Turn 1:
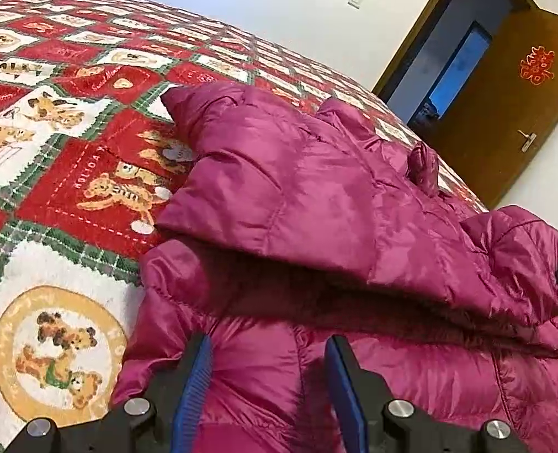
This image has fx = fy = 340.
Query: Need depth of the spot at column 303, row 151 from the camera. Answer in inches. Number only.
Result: 6.4
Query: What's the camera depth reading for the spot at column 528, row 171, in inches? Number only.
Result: 72.8
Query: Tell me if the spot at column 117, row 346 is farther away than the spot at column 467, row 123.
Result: No
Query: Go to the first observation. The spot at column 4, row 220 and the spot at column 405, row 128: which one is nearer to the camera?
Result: spot at column 4, row 220
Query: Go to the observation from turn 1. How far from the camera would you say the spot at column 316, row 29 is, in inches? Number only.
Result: 75.9
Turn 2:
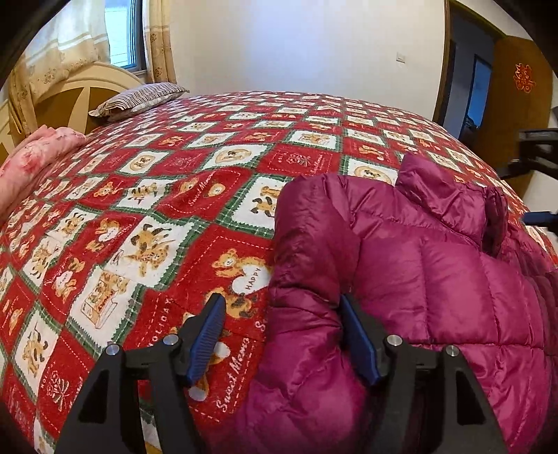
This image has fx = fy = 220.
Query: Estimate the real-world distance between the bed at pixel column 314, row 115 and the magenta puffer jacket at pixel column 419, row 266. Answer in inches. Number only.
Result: 20.0
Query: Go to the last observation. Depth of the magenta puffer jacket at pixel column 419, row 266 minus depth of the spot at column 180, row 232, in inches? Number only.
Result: -1.9
